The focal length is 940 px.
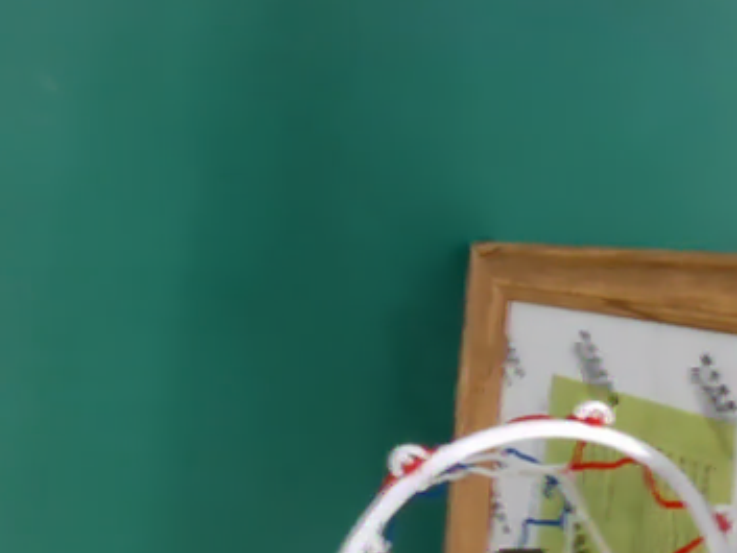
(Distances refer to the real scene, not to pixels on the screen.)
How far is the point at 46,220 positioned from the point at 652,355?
1.056ft

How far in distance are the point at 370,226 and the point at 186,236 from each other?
0.098 m

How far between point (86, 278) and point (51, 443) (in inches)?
3.57

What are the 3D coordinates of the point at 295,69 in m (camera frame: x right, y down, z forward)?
(-0.039, -0.110, 0.517)

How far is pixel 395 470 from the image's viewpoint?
0.293 m

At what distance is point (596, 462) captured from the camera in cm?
39.6

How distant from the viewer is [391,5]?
1.697 ft

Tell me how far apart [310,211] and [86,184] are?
4.59 inches

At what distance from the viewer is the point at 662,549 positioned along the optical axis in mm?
363

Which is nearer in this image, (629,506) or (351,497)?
(629,506)

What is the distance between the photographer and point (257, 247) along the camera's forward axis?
51.9 cm

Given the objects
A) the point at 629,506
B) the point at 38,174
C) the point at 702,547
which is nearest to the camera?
the point at 702,547

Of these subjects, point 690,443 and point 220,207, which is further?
point 220,207

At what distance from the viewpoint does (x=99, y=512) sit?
0.523 metres

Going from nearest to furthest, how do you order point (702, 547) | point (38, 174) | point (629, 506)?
point (702, 547), point (629, 506), point (38, 174)

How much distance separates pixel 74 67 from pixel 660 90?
12.41 inches

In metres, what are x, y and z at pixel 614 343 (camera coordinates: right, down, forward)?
(0.108, 0.029, 0.406)

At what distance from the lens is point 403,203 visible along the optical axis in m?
0.520

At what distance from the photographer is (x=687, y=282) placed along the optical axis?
358mm

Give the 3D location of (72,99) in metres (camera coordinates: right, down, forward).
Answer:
(-0.153, -0.092, 0.516)

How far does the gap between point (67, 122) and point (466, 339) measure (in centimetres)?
23.9

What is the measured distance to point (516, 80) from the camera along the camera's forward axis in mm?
519

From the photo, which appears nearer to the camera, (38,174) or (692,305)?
(692,305)
